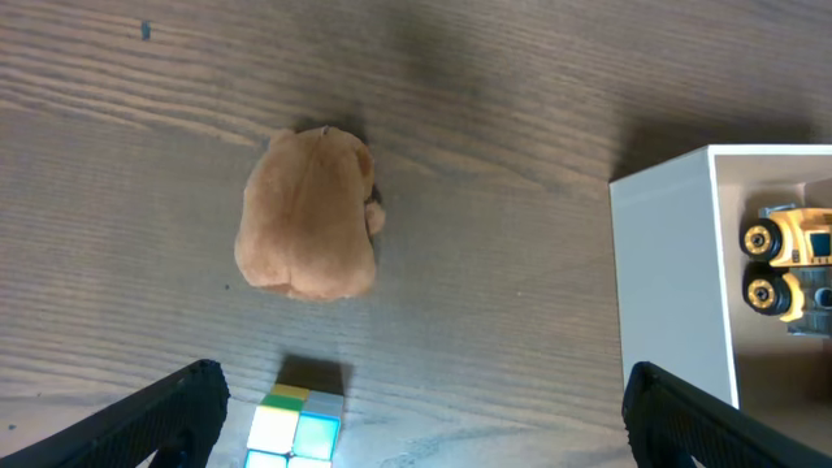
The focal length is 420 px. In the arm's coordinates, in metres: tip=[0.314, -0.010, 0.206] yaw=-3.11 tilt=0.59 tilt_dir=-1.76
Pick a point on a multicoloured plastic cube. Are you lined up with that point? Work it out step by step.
Multicoloured plastic cube: pixel (295, 424)
Spot straight below the gripper: (374, 316)
Error right in the image ≈ -0.048 m
Error up in the image ≈ -0.062 m
Image right, in the arm's axes = (cos(yaw), sin(yaw)) = (cos(-3.11), sin(-3.11)) = (-1.000, -0.032)
Image up, in the arm's axes = (-sin(yaw), cos(yaw)) = (0.032, -1.000)
Move = error right · image right + error up · image up = -0.048 · (-1.000, -0.032) + (-0.062) · (0.032, -1.000) = (0.046, 0.064) m
New position = tip + move = (0.314, -0.010) + (0.046, 0.064) = (0.360, 0.054) m
Length of the move = √(0.046² + 0.064²) = 0.079 m
Lined up (within 0.02 m)? 0.079 ≥ 0.02, so no
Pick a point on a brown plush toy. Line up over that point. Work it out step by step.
Brown plush toy: pixel (313, 216)
Spot straight below the gripper: (374, 316)
Error right in the image ≈ -0.038 m
Error up in the image ≈ 0.059 m
Image right, in the arm's axes = (cos(yaw), sin(yaw)) = (cos(-3.11), sin(-3.11)) = (-1.000, -0.032)
Image up, in the arm's axes = (-sin(yaw), cos(yaw)) = (0.032, -1.000)
Move = error right · image right + error up · image up = -0.038 · (-1.000, -0.032) + 0.059 · (0.032, -1.000) = (0.040, -0.058) m
New position = tip + move = (0.314, -0.010) + (0.040, -0.058) = (0.354, -0.068) m
Length of the move = √(0.040² + (-0.058)²) = 0.070 m
Lined up before the move (within 0.02 m)? 0.070 ≥ 0.02, so no
